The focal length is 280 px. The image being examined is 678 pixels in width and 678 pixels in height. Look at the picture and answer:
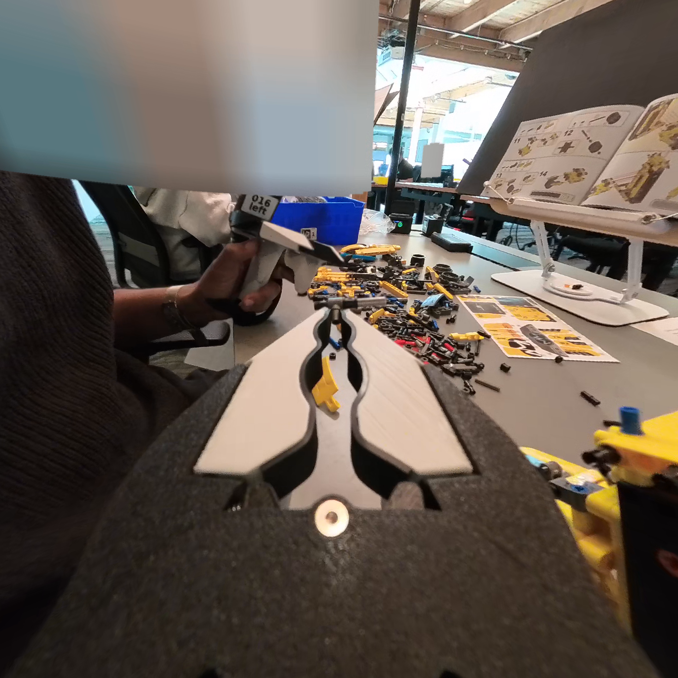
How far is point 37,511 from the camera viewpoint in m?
0.17

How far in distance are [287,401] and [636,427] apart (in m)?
0.11

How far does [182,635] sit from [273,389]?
5.3 cm

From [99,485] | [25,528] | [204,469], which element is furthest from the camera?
[99,485]

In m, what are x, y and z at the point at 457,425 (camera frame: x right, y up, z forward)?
(0.031, -0.023, 0.075)

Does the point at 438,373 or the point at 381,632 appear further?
the point at 438,373

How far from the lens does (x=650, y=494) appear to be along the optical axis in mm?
86

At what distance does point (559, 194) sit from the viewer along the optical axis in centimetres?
41.9

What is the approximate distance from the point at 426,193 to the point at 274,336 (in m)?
3.24

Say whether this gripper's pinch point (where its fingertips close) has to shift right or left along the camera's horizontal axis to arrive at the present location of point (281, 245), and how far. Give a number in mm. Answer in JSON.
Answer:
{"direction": "left", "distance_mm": 54}

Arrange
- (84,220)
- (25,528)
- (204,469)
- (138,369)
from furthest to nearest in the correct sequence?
(138,369) → (84,220) → (25,528) → (204,469)

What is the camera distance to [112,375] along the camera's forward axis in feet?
0.83

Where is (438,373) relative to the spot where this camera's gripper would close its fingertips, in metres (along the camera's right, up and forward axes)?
(0.032, -0.026, -0.060)

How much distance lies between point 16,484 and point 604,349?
0.55 metres

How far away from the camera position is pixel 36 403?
19.0 cm

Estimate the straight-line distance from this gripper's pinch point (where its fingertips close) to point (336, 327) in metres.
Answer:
0.21

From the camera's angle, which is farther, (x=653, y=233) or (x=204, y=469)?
(x=653, y=233)

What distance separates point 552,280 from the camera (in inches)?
21.29

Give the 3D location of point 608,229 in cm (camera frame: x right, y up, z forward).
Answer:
(35.5, 14.4, 37.4)

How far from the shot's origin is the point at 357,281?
1.630ft

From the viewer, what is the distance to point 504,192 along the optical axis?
1.656ft

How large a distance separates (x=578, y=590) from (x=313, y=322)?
0.333ft

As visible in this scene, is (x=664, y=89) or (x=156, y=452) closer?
(x=156, y=452)

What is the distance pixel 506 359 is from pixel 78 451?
1.297ft

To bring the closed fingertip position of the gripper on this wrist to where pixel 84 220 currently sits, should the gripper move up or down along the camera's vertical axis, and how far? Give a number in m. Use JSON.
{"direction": "up", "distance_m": 0.086}

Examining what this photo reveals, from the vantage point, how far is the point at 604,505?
10.7cm

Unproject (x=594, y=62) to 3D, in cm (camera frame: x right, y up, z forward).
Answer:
(37.7, 40.8, 41.9)
